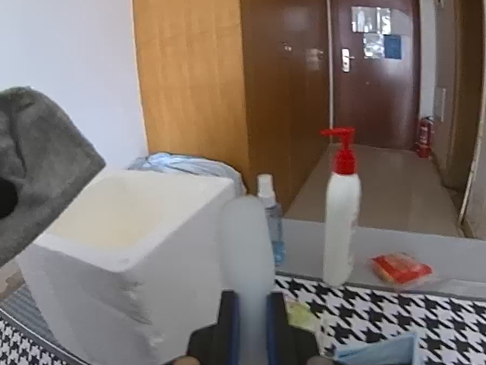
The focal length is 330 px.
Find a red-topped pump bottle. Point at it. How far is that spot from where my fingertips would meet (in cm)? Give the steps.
Where the fingertips would meet: pixel (254, 307), depth ≈ 12.9 cm
Red-topped pump bottle: pixel (340, 227), depth ≈ 37.9 cm
Forward = object depth − fingertip depth = 37.9 − 12.9 = 25.0 cm
Right of the fingertips ≈ 10.3 cm
Down from the fingertips ≈ -2.4 cm
Distance = √(forward² + right² + down²) = √(25.0² + 10.3² + (-2.4)²) = 27.1 cm
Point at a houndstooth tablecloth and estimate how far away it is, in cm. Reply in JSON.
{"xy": [441, 325], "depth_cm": 33.0}
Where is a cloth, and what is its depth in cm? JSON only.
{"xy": [34, 150], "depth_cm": 13.3}
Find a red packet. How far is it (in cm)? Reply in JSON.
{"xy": [402, 268], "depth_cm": 39.9}
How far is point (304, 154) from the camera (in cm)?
261.5
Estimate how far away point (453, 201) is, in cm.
227.9
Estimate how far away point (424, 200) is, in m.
2.328
